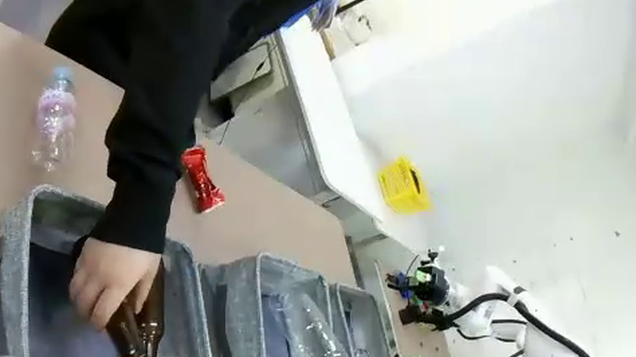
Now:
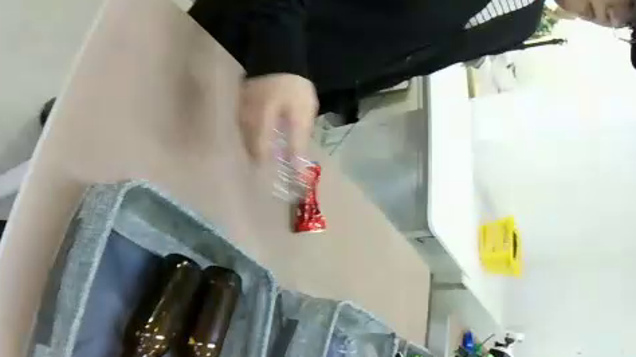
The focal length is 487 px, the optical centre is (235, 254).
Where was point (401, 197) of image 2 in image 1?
[297, 173]
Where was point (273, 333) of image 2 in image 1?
[207, 301]
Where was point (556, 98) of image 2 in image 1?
[410, 33]
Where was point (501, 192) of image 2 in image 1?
[387, 136]
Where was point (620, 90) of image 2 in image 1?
[469, 5]
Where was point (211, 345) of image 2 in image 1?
[153, 323]
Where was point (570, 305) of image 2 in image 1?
[490, 219]
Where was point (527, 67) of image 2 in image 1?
[378, 15]
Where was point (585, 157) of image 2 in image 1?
[456, 77]
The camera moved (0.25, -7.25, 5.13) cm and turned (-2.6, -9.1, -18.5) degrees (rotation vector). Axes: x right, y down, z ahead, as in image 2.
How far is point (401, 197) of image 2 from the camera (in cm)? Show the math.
Match in image 1: (297, 173)
Lens distortion: too large to triangulate
Depth by eye ≈ 229.7 cm
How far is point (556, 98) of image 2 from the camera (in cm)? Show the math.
Match in image 1: (410, 33)
Lens distortion: too large to triangulate
Depth by eye ≈ 181.8 cm
